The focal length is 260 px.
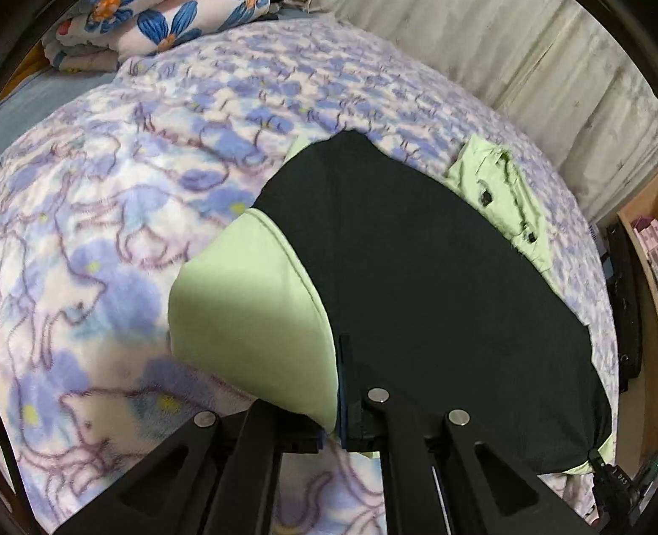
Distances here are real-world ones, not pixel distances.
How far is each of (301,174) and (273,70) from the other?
324 millimetres

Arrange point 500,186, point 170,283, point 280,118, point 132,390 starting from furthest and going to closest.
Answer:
point 500,186 → point 280,118 → point 170,283 → point 132,390

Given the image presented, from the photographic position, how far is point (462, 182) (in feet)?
1.002

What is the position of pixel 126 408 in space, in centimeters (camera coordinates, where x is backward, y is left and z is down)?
(-9.0, 10.6, 7.3)

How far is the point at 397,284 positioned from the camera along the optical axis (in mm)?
174

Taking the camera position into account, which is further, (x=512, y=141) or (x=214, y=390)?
(x=512, y=141)

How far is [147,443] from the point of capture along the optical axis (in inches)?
3.36

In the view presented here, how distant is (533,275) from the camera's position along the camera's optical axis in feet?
0.904

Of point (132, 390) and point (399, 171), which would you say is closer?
point (132, 390)

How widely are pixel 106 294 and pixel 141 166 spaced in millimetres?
124

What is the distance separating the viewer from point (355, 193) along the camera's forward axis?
0.659 ft

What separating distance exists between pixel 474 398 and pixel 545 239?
40.8 centimetres

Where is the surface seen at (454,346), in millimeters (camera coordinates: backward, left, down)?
(-168, -92, 56)

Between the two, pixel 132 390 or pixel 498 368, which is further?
pixel 498 368

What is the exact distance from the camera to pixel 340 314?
0.480ft

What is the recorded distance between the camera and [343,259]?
0.166m

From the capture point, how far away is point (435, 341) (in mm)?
164

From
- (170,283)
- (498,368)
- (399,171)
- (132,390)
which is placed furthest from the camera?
(399,171)

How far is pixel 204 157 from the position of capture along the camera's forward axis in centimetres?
20.2

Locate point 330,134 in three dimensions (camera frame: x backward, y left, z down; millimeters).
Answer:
(-302, -3, -170)

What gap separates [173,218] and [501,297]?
0.300 meters

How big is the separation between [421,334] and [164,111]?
33.3 centimetres

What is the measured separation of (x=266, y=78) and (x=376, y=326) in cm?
40.1
